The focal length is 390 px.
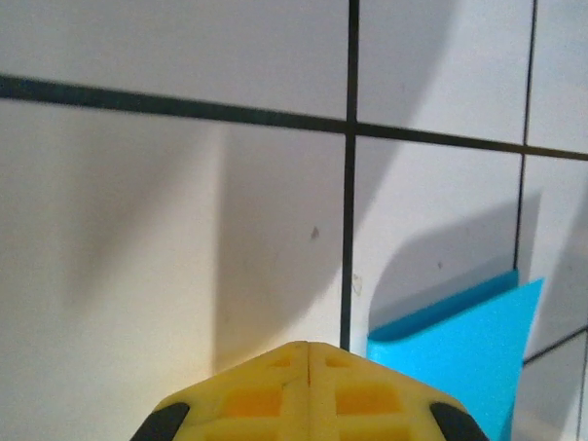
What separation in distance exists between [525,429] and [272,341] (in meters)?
0.171

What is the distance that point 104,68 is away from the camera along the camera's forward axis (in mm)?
70

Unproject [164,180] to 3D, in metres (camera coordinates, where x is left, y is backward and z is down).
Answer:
(0.026, -0.077, -0.008)

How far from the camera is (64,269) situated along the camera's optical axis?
0.226ft

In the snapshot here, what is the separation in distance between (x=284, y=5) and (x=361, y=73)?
2.8cm

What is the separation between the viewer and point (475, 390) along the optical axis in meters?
0.156

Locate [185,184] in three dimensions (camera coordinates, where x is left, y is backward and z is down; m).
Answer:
(0.022, -0.080, -0.007)

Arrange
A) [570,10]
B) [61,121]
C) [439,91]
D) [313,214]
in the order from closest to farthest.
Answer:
[61,121], [313,214], [439,91], [570,10]

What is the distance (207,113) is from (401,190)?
6.5 cm

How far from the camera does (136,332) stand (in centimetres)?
7.7

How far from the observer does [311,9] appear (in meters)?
0.093

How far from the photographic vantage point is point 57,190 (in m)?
0.067

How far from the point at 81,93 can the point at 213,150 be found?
26mm

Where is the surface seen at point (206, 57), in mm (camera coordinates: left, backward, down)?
(18, -80, -34)

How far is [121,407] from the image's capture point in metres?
0.077

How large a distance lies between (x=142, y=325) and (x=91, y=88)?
0.046 metres

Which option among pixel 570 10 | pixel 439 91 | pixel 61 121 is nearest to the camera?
pixel 61 121

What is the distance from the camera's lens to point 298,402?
2.55 inches

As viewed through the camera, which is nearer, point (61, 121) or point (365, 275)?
point (61, 121)

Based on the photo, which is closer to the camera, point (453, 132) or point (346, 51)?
point (346, 51)

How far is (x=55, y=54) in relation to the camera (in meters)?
0.065
